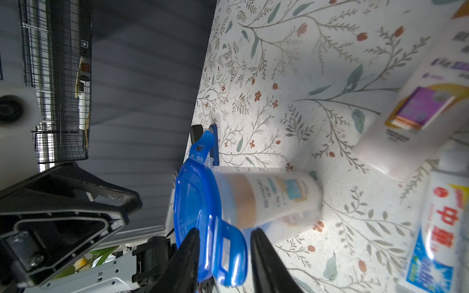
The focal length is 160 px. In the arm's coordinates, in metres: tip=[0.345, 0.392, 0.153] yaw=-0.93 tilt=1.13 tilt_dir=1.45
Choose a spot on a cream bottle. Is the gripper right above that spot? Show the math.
Cream bottle: pixel (243, 198)
Spot straight below the gripper: (228, 237)
Gap right in the image ≈ -0.016 m (measured in the arm's xy plane; from this camera angle, the point appears right of the landing spot)
Gap up in the image ≈ 0.018 m
Image right, in the arm's axes = (cos(yaw), sin(yaw)) = (cos(-0.93), sin(-0.93)) = (0.598, -0.802)
Image up, in the arm's axes = (-sin(yaw), cos(yaw)) = (0.802, 0.598)
Move = gap right · image right + gap up · image up = -0.016 · (0.598, -0.802) + 0.018 · (0.802, 0.598) = (0.005, 0.024) m
New position = tip + move = (0.345, 0.392) + (0.005, 0.024) = (0.350, 0.416) m
Length of the move = √(0.005² + 0.024²) = 0.025 m
Lined up (within 0.02 m)? 0.025 ≥ 0.02, so no
